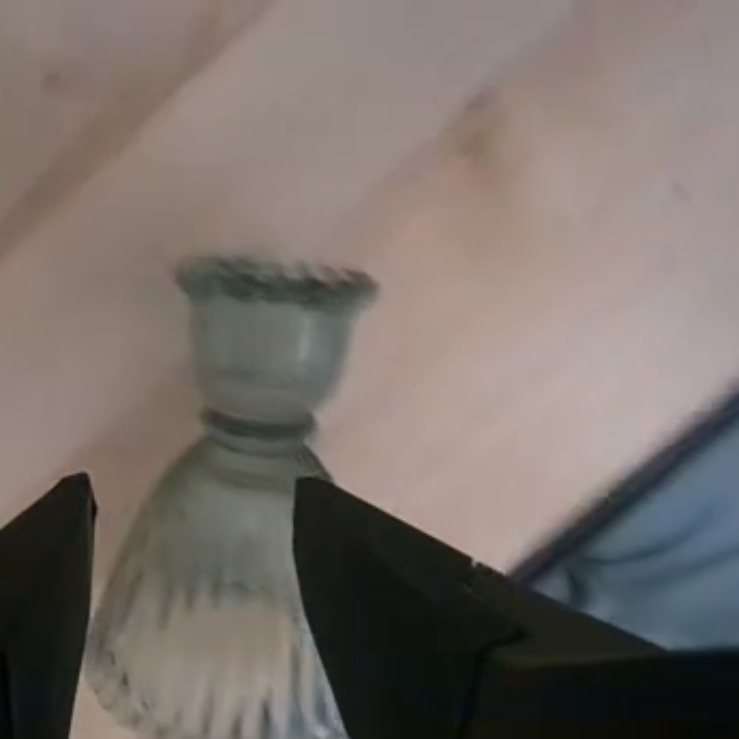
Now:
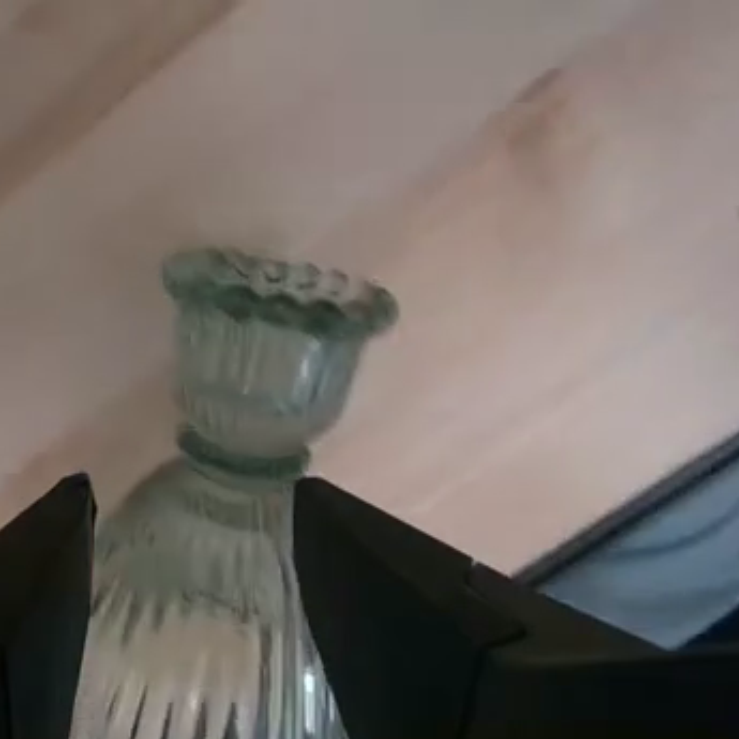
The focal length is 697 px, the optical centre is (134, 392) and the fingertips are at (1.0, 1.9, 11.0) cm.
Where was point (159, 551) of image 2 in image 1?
[190, 528]
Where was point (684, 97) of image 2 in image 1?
[606, 103]
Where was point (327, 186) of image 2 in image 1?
[313, 195]
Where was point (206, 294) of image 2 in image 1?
[215, 286]
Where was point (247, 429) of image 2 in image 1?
[260, 403]
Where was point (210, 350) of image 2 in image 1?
[222, 337]
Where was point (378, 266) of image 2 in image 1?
[364, 261]
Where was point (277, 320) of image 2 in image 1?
[276, 300]
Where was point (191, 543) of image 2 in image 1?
[220, 518]
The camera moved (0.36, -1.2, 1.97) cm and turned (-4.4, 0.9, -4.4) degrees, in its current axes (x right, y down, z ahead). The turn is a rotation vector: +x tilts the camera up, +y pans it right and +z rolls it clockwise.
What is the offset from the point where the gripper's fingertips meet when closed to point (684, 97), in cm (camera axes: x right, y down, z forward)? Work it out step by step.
Match in image 1: (606, 103)
Lens distortion: small
Corrected for the turn = (606, 103) rotated by (4.4, -0.9, 4.4) degrees = (629, 80)
Shift in x = 629 - 684 = -55 px
Pixels from centre = 629 - 134 = 495 px
Depth = (focal length × move right - pixels from centre × move ahead) / shift = (697 × 0.36 - 495 × 1.97) / (-55) = (250.92 - 975.15) / (-55) = -724.23 / (-55) = 13.2 cm
Right of the camera ≈ 10.6 cm
Down from the camera ≈ -5.7 cm
Offset = (right, down, depth) - fingertips = (10.6, -5.7, 13.2) - (1.0, 1.9, 11.0) = (9.6, -7.6, 2.2) cm
Between the fingers? no
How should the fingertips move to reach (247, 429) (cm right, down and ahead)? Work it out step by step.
Match in image 1: (260, 403)
Lens distortion: small
Corrected for the turn = (260, 403) rotated by (4.4, -0.9, 4.4) degrees = (250, 359)
Shift in y = 359 - 429 = -70 px
Pixels from centre = 359 - 392 = -33 px
Depth = (focal length × move down - pixels from centre × move ahead) / shift = (697 × (-1.2) - (-33) × 1.97) / (-70) = (-836.4 - (-65.01)) / (-70) = -771.39 / (-70) = 11.0 cm
Right of the camera = (x - centre x) × depth / focal length = (247 - 134) × 11.0 / 697 = 1.8 cm
Down from the camera = (y - centre y) × depth / focal length = (429 - 392) × 11.0 / 697 = 0.6 cm
Offset = (right, down, depth) - fingertips = (1.8, 0.6, 11.0) - (1.0, 1.9, 11.0) = (0.8, -1.3, 0.0) cm
Between the fingers? maybe
